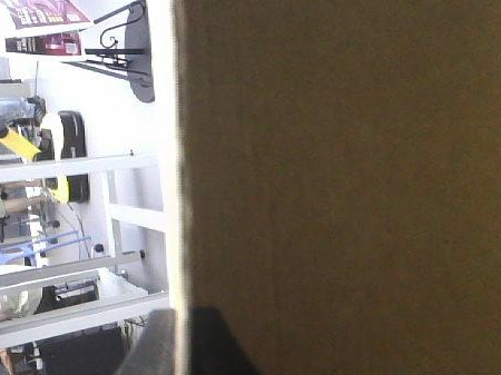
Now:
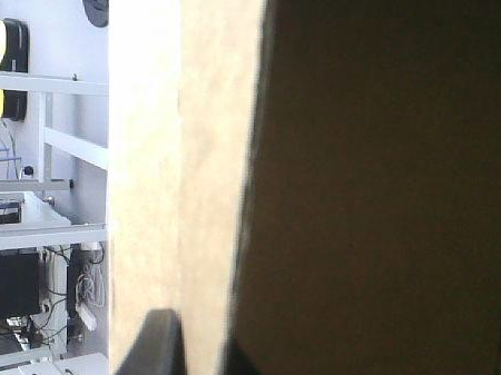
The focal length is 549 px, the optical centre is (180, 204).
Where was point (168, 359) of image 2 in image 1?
on the gripper
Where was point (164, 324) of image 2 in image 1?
on the gripper
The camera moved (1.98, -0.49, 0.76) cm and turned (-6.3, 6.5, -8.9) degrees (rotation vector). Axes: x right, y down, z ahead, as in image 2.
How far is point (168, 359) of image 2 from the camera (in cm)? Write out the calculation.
Same point in image 1: it moves with the camera, so can't triangulate
Depth: about 9.3 cm
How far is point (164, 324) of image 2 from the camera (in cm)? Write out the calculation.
Same point in image 1: it moves with the camera, so can't triangulate
Depth: about 10.7 cm
